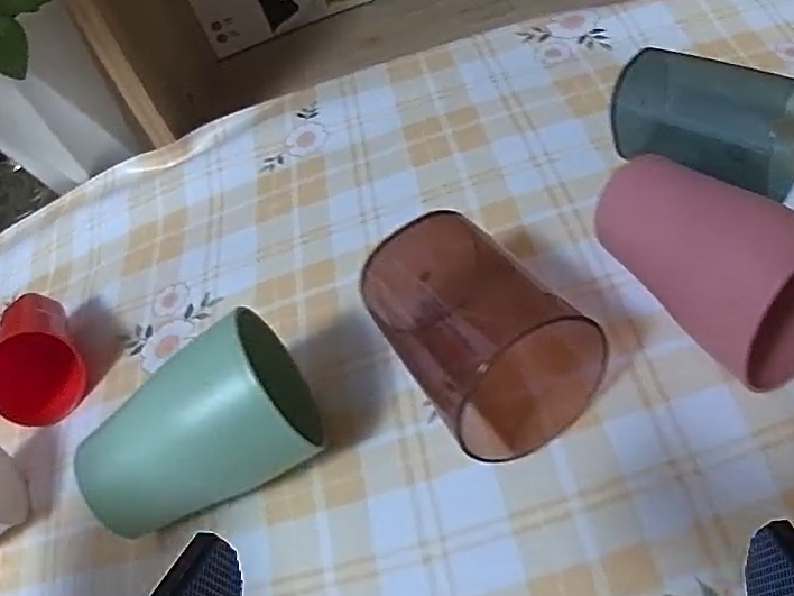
**Question:** Which way, left or right in the camera's view, would the pink cup @ (x=744, y=274) move if kicked on the side turned toward the brown translucent cup @ (x=507, y=359)?
**Answer:** right

**Question:** To move the pink cup @ (x=744, y=274) off the picture by the shortest route, should it be slid left or right?
**Answer:** right

**Question:** If the image were mirrored left-to-right, which side would the green cup @ (x=227, y=415) be on relative to the brown translucent cup @ (x=507, y=359), right or left?
**Answer:** right

**Question:** Measuring distance in pixels from the image's bottom edge, which of the green cup @ (x=227, y=415) or the pink cup @ (x=744, y=274) is farther?
**Answer:** the pink cup

**Question:** Using clock directions with 12 straight ahead, is the green cup @ (x=227, y=415) nearer 3 o'clock or 9 o'clock for someone in front of the camera facing it?
**Answer:** 3 o'clock

